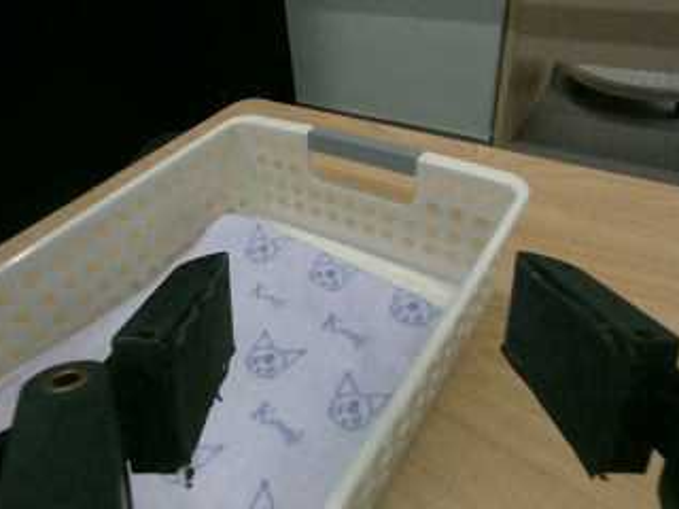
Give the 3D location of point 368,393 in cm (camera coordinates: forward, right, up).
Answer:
(21.7, 1.3, -6.5)

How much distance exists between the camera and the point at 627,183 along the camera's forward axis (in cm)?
35.9

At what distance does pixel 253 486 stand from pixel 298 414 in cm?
3.6

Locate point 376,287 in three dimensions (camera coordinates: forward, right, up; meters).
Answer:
(0.252, 0.020, -0.018)

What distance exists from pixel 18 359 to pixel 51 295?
38 millimetres

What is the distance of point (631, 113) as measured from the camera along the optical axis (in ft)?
5.01

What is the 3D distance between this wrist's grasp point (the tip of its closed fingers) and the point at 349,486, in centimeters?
6.4

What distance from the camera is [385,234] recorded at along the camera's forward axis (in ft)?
0.99

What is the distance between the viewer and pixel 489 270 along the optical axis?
8.39 inches

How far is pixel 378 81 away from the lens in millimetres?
1453

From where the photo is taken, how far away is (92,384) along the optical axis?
62 mm

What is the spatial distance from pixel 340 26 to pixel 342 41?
43mm

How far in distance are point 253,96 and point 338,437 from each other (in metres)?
1.23

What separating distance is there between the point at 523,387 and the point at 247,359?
14.4cm

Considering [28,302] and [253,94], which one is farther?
[253,94]

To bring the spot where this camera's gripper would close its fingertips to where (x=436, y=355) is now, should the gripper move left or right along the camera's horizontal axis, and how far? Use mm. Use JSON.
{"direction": "right", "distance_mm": 28}

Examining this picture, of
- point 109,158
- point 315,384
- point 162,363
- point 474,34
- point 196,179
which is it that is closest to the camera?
point 162,363

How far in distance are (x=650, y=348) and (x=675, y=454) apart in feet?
0.05

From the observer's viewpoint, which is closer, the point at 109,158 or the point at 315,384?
the point at 315,384

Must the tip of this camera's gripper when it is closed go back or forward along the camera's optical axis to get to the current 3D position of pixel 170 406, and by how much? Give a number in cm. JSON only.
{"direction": "back", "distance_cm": 4.4}

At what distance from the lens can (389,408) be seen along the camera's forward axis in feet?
0.49

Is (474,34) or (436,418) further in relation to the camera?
(474,34)

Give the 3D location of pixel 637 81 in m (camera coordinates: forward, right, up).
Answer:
(1.489, 0.960, 0.558)

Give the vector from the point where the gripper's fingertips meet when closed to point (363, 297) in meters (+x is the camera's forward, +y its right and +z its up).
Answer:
(0.136, 0.006, -0.017)

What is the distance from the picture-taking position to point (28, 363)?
24.8 centimetres

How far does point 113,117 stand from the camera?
98.6 centimetres

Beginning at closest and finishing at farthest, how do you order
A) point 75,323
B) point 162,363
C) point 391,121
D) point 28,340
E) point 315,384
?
point 162,363 → point 315,384 → point 28,340 → point 75,323 → point 391,121
